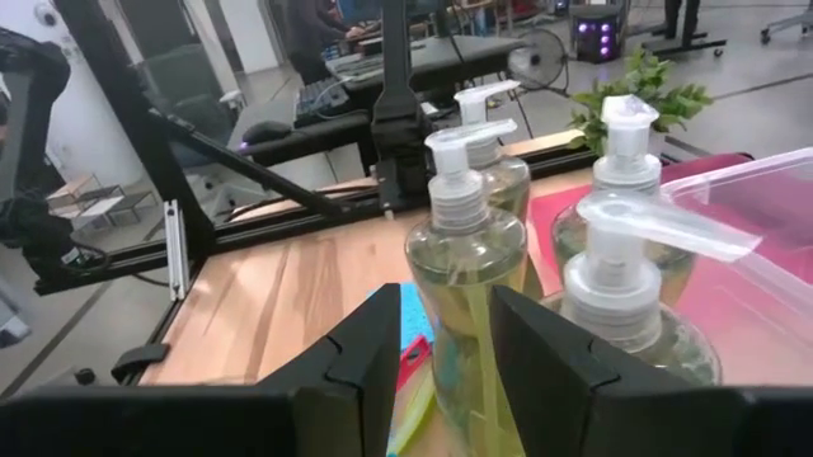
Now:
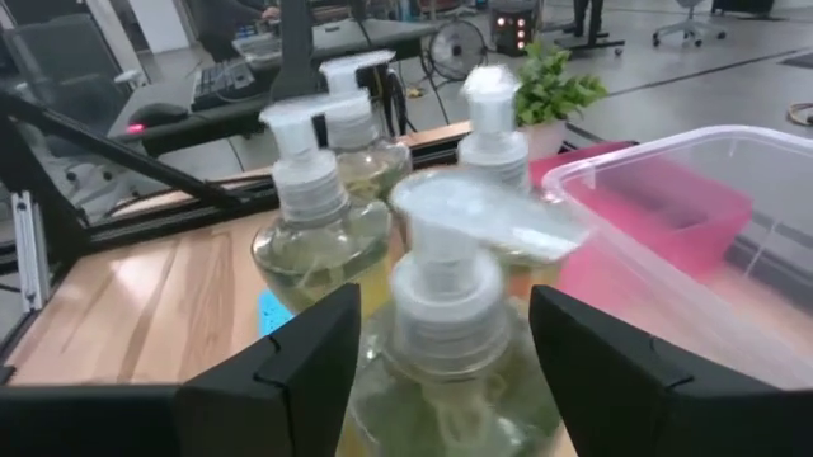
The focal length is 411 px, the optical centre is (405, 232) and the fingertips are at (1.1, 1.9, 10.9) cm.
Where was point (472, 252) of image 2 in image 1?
[638, 256]
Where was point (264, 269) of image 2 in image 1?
[418, 269]
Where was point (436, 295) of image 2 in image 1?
[607, 288]
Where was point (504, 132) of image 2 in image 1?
[639, 155]
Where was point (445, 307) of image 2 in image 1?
[615, 298]
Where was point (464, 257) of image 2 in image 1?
[631, 259]
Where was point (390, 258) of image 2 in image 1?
[525, 265]
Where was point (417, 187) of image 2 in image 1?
[596, 204]
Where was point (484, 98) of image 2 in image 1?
[621, 126]
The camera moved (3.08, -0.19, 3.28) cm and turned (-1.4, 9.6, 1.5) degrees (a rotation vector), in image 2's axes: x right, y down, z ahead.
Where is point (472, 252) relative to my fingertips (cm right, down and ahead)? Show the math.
Match in image 1: (638, 256)
Lens distortion: small
Corrected for the turn = (638, 256) rotated by (1.4, -9.6, -1.5) degrees = (554, 240)
Parallax in x = 554 - 472 = 82 px
Pixels from centre = 554 - 405 = 149 px
Depth = (focal length · move right - pixels from centre · move ahead) / parallax = (411 · 3.08 - 149 · 3.28) / 82 = (1265.88 - 488.72) / 82 = 777.16 / 82 = 9.5 cm
Right of the camera = (x - centre x) · depth / focal length = (472 - 405) · 9.5 / 411 = 1.5 cm
Down from the camera = (y - centre y) · depth / focal length = (252 - 232) · 9.5 / 411 = 0.5 cm
From the fingertips = (right, down, depth) - fingertips = (1.5, 0.5, 9.5) - (1.1, 1.9, 10.9) = (0.4, -1.4, -1.4) cm
Is that point where the fingertips would close? maybe
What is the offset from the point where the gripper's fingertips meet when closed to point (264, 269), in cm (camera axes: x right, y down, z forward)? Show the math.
Match in image 1: (418, 269)
Lens distortion: small
Corrected for the turn = (418, 269) rotated by (1.4, -9.6, -1.5) degrees = (350, 260)
Parallax in x = 350 - 264 = 86 px
Pixels from centre = 350 - 405 = -55 px
Depth = (focal length · move right - pixels from centre · move ahead) / parallax = (411 · 3.08 - (-55) · 3.28) / 86 = (1265.88 - (-180.4)) / 86 = 1446.28 / 86 = 16.8 cm
Right of the camera = (x - centre x) · depth / focal length = (264 - 405) · 16.8 / 411 = -5.8 cm
Down from the camera = (y - centre y) · depth / focal length = (269 - 232) · 16.8 / 411 = 1.5 cm
From the fingertips = (right, down, depth) - fingertips = (-5.8, 1.5, 16.8) - (1.1, 1.9, 10.9) = (-6.9, -0.4, 5.9) cm
Is that point where the fingertips would close? no
